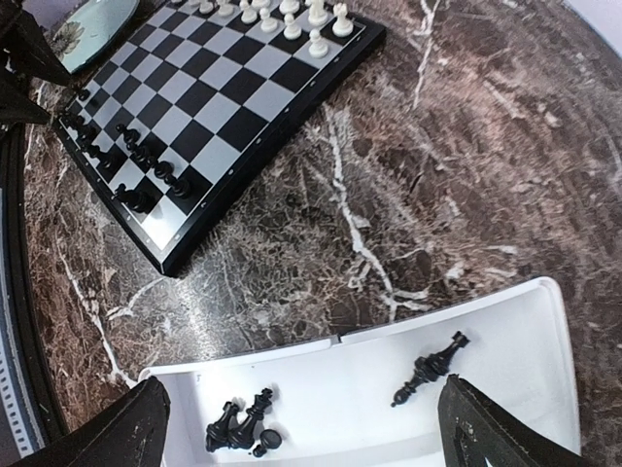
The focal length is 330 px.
what's the in-plane offset to the black pawn @ 240,437 from the tool tip's line
Use millimeters. Answer: left: 42 millimeters; down: 119 millimeters
How far to the left or right of where the gripper is pointing is the black chessmen @ 432,367 (millimeters)? Answer: right: 81 millimeters
Relative to my fingertips, how far to the side is the white tray @ 333,384 (millimeters)? Answer: right: 20 millimeters
Lining up with the white chessmen @ 342,28 — what's the left/right and up/down move for the gripper (millimeters)? Answer: right: 34 millimeters; up: 140 millimeters
tcp to the black chessmen @ 432,367 along the approach axis, how far
Use millimeters. Answer: 70 millimeters
Give the along-axis distance from the fingertip plane to the white tray @ 333,384. Use millimeters. Answer: 79 millimeters
